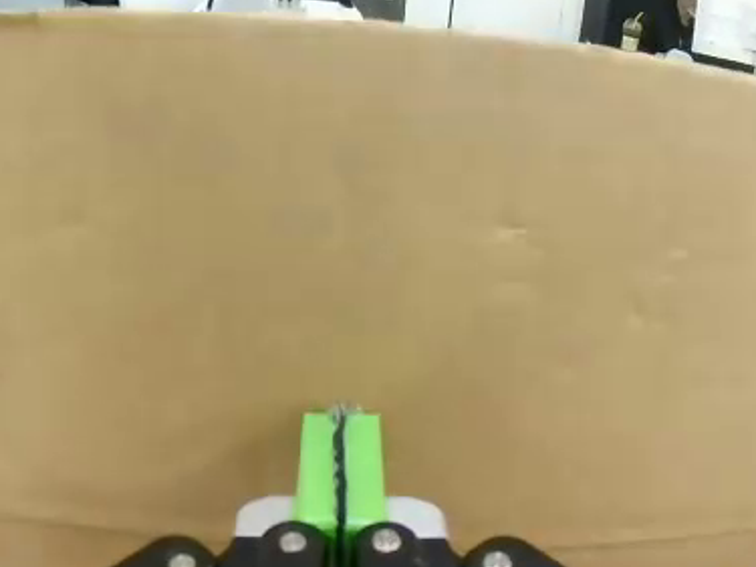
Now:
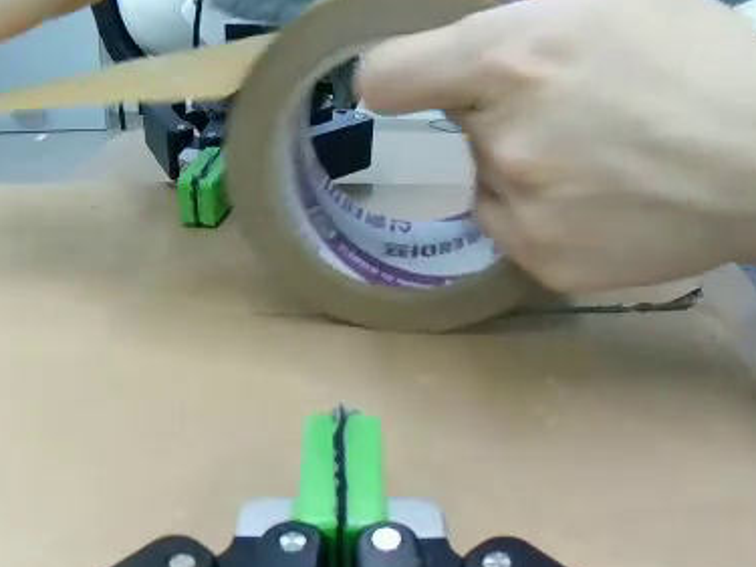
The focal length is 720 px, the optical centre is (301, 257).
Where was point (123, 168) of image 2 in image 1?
hidden
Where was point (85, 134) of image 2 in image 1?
hidden
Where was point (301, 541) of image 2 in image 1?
on the gripper
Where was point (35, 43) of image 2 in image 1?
hidden
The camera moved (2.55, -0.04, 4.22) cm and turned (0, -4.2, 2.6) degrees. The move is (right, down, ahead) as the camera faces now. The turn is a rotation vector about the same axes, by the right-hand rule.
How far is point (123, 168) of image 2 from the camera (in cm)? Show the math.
Match in image 1: hidden, so can't triangulate
Depth ≈ 69.3 cm
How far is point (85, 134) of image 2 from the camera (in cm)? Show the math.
Match in image 1: hidden, so can't triangulate
Depth ≈ 382.5 cm
